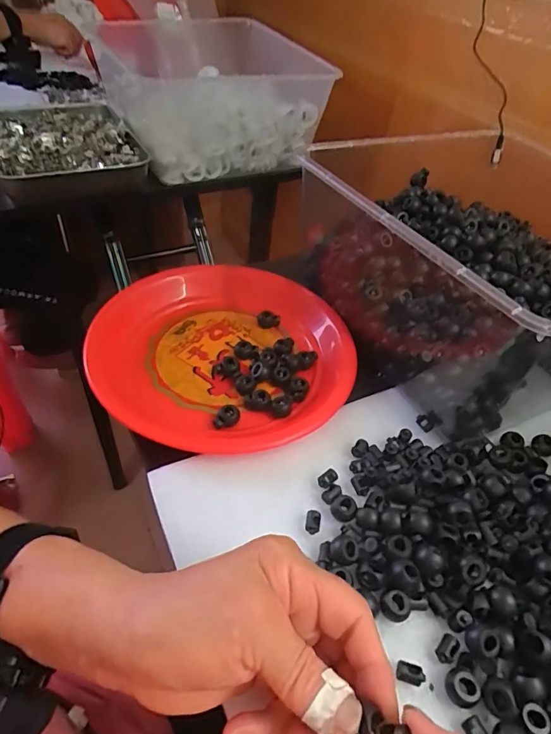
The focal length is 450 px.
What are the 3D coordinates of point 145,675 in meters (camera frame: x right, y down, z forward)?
(-0.056, 0.132, 0.193)

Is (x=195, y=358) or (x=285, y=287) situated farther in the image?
(x=285, y=287)

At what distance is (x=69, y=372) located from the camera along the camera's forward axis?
1241 millimetres

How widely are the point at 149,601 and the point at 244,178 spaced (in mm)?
630

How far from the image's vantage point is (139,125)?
65.3cm

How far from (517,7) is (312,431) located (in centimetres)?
79.5

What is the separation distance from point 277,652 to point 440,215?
38.9cm

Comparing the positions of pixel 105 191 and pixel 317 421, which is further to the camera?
pixel 105 191

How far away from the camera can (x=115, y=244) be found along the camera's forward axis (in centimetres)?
79.0

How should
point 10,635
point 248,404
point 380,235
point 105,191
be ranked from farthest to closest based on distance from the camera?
point 105,191 → point 380,235 → point 248,404 → point 10,635

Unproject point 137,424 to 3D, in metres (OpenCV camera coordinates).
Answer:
(-0.101, 0.042, 0.330)

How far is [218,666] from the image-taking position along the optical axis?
18.5 centimetres

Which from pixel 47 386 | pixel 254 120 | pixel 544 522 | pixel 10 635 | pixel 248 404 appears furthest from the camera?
pixel 47 386

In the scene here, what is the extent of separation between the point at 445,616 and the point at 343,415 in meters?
0.157

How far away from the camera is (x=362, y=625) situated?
0.211 metres

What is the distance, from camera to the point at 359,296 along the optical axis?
0.409m

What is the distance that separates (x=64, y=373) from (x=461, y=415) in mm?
1152

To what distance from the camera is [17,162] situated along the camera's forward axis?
1.809 ft

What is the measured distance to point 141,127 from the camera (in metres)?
0.647

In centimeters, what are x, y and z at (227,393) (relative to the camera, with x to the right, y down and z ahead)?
(-4.0, 2.3, 38.2)

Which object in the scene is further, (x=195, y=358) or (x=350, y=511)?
(x=195, y=358)

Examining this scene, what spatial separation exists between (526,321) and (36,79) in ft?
2.789

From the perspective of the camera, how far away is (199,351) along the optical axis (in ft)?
1.362
